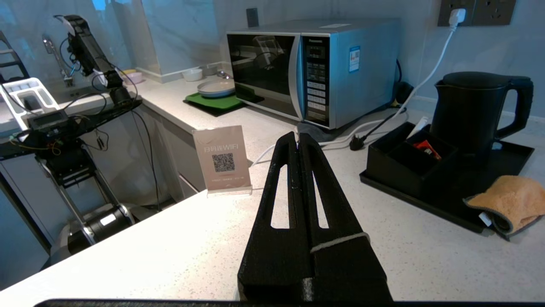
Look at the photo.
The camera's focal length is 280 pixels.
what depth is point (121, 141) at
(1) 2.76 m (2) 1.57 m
(2) 1.57 m
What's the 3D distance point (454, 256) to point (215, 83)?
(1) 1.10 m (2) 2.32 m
(1) 1.10 m
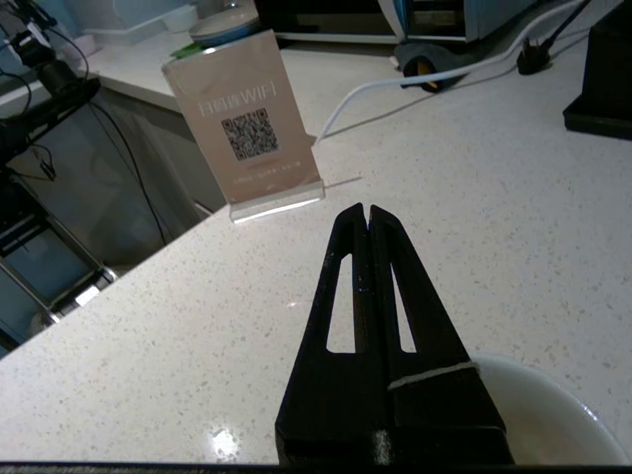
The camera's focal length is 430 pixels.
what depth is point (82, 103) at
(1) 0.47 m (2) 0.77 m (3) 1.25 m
(3) 1.25 m
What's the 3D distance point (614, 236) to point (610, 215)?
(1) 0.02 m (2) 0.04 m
(1) 0.02 m
